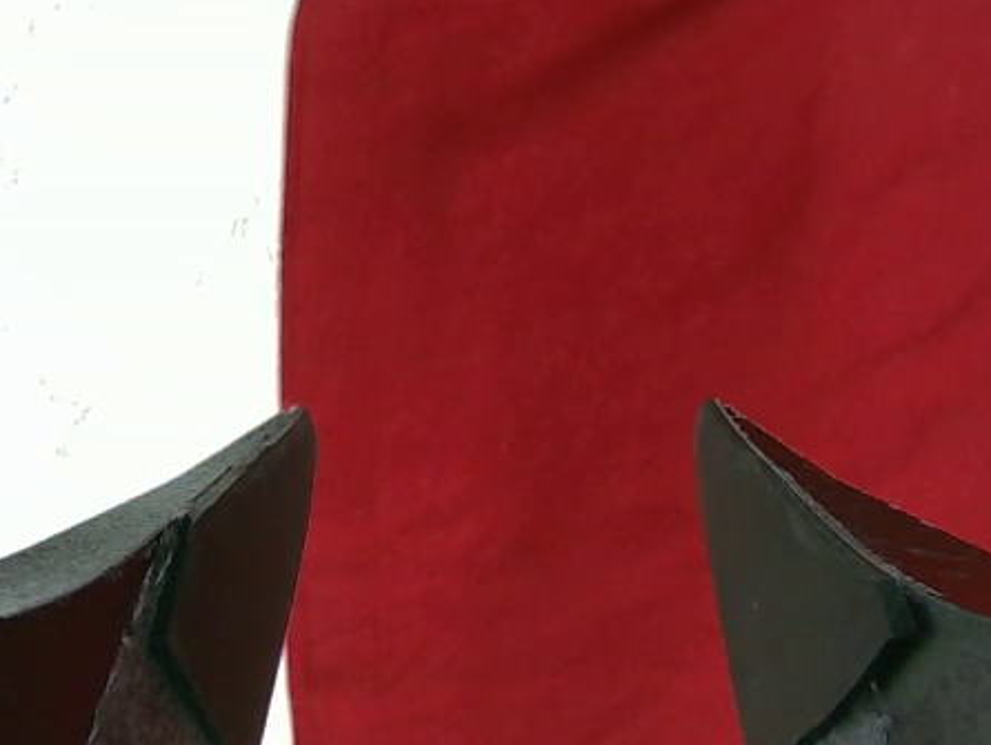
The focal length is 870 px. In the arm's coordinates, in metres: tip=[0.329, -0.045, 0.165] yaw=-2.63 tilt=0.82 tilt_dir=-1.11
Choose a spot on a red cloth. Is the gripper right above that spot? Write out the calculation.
Red cloth: pixel (787, 101)
Going straight down, the gripper lands at: (483, 348)
Error right in the picture ≈ 0.104 m
Error up in the picture ≈ 0.083 m
Picture right, in the arm's axes = (cos(yaw), sin(yaw)) = (cos(-2.63), sin(-2.63)) = (-0.872, -0.490)
Picture up, in the arm's axes = (-sin(yaw), cos(yaw)) = (0.490, -0.872)
Move = error right × picture right + error up × picture up = 0.104 × (-0.872, -0.490) + 0.083 × (0.490, -0.872) = (-0.050, -0.123) m
New position = tip + move = (0.329, -0.045) + (-0.050, -0.123) = (0.279, -0.168) m
Distance to move = √((-0.050)² + (-0.123)²) = 0.133 m
Lined up (within 0.02 m)? 0.133 ≥ 0.02, so no
